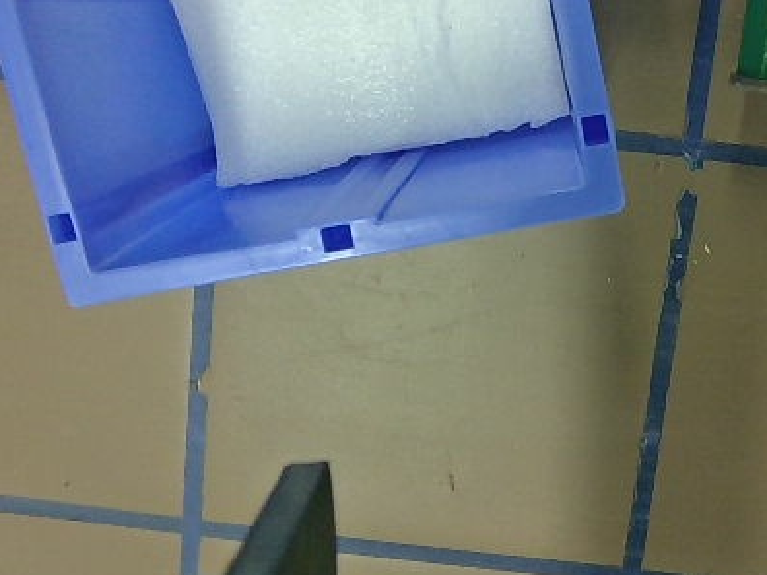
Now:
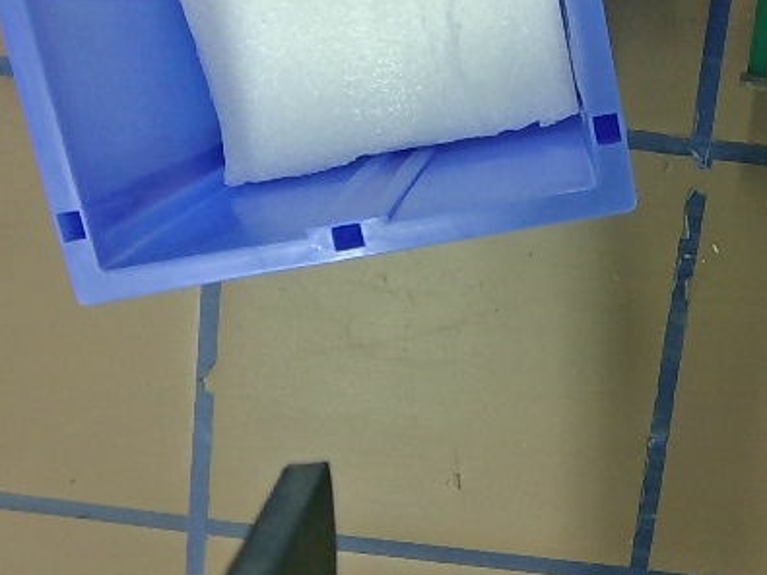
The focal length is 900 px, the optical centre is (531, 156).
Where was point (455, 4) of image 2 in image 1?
[445, 6]
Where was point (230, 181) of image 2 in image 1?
[222, 183]
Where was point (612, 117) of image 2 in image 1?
[600, 118]
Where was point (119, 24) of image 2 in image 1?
[110, 26]
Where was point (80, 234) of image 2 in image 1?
[70, 235]
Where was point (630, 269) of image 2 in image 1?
[622, 269]
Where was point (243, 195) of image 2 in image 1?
[235, 196]
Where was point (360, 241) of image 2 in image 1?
[349, 242]
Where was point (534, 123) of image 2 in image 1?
[525, 124]
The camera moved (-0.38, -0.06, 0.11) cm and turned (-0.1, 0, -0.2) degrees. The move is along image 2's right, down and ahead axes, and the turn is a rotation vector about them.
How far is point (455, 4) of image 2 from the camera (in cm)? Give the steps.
In image 1: (445, 6)
Lens distortion: small
Corrected for the turn = (445, 6) rotated by (0.1, 0, 0.2) degrees = (446, 4)
Disparity in x = 446 - 455 = -9 px, too small to triangulate
Estimated depth: about 40.4 cm
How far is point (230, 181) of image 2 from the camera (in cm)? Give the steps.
In image 1: (222, 183)
Lens distortion: small
Corrected for the turn = (222, 183) rotated by (0.1, 0, 0.2) degrees = (222, 180)
Disparity in x = 222 - 230 = -8 px, too small to triangulate
Estimated depth: about 41.4 cm
